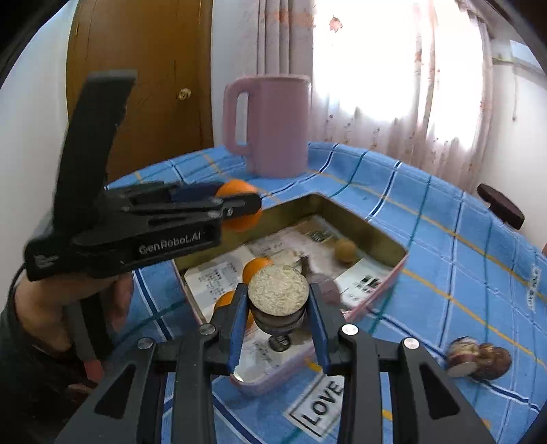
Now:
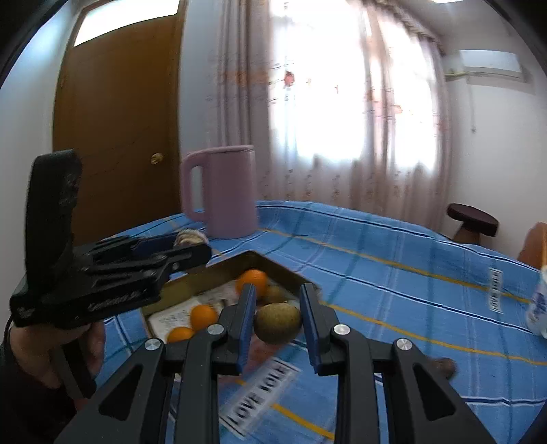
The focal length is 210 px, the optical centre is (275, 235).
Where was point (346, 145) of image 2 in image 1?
[390, 101]
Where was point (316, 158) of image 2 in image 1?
[357, 107]
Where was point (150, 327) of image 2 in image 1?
[187, 285]
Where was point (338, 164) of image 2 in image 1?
[379, 118]
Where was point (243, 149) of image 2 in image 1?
[300, 79]
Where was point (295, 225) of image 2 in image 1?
[351, 172]
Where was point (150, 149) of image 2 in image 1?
[177, 86]
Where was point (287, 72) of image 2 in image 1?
[334, 18]
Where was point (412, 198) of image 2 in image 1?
[445, 168]
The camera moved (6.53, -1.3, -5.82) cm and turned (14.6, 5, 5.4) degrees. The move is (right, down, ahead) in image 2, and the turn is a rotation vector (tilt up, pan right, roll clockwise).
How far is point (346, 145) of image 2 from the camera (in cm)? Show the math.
Match in image 1: (390, 101)
Lens distortion: too large to triangulate
Estimated depth ≈ 122.2 cm
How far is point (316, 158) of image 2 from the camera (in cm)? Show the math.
Match in image 1: (357, 107)
Lens distortion: too large to triangulate
Estimated depth ≈ 122.3 cm
